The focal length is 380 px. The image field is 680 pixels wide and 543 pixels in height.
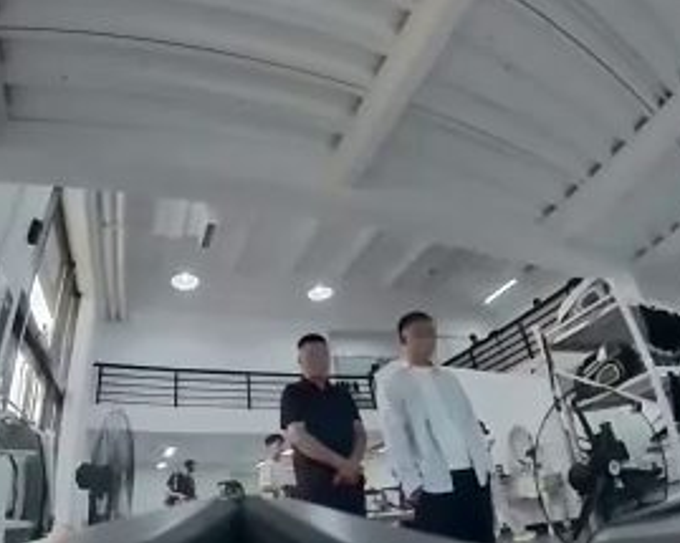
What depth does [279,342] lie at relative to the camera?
593.9 cm

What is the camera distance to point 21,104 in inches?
53.50

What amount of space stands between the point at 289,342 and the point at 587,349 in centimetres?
436.9

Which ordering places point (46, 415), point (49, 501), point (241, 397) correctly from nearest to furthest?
point (49, 501)
point (46, 415)
point (241, 397)

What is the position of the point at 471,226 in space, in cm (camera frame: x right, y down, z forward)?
(87.1, -30.4, 258.2)

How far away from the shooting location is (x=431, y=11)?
150.6 centimetres

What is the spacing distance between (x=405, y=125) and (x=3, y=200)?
7.745ft

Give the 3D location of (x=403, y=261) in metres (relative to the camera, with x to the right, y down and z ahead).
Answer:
(0.839, -0.137, 5.189)

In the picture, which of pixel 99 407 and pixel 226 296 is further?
pixel 226 296

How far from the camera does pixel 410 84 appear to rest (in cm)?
172.9

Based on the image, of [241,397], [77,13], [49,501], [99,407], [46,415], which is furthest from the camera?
[241,397]

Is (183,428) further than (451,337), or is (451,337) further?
(451,337)

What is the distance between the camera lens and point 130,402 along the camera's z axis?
455.2 centimetres

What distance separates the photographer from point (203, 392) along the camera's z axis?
506.4 cm

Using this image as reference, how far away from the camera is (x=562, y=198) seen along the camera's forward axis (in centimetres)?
297.0

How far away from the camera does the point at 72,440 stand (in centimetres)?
361.5

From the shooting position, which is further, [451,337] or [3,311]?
[451,337]

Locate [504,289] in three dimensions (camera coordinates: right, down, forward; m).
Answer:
(2.506, 0.233, 5.863)

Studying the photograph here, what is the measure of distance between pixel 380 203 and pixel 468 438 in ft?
4.395

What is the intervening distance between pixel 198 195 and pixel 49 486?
1.998 metres

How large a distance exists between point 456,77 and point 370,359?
4.822 m

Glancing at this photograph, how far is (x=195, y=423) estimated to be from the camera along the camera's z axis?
483.9 centimetres

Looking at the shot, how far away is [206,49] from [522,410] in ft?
18.180
